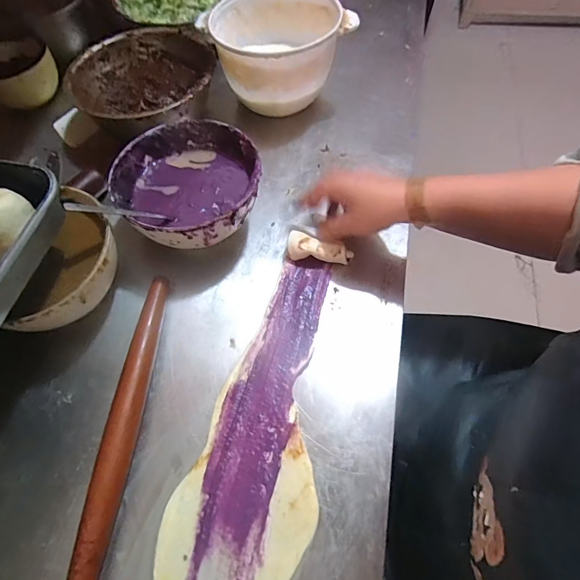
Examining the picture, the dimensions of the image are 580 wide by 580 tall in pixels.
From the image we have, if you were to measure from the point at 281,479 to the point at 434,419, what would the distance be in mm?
184

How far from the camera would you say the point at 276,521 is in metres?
0.334

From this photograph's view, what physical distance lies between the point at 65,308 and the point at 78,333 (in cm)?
7.4

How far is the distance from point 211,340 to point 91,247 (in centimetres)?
17.6

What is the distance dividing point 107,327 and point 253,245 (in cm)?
21.0

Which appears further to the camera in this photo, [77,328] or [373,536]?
[77,328]

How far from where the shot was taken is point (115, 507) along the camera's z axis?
1.090 feet

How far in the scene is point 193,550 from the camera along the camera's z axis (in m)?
0.325

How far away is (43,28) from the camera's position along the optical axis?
2.373 ft

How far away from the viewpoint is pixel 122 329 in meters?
0.442

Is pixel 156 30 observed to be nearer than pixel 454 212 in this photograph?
No

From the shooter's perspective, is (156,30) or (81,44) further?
(81,44)

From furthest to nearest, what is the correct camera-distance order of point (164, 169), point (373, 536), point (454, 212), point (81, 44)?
point (81, 44) → point (164, 169) → point (454, 212) → point (373, 536)

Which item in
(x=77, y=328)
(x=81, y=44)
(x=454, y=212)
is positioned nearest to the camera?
(x=454, y=212)

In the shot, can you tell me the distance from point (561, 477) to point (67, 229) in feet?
1.640

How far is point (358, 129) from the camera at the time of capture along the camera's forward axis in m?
0.616

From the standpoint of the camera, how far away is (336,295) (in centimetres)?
45.7

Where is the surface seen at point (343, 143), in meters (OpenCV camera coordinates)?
(0.080, -0.223, 0.596)

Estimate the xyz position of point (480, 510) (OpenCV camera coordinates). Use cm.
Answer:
(12.6, 14.7, 24.8)

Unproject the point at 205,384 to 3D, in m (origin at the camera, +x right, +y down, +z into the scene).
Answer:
(-0.093, 0.105, 0.405)

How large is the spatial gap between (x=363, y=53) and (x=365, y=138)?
0.258 meters

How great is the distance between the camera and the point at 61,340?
1.409ft

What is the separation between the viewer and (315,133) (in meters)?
0.615
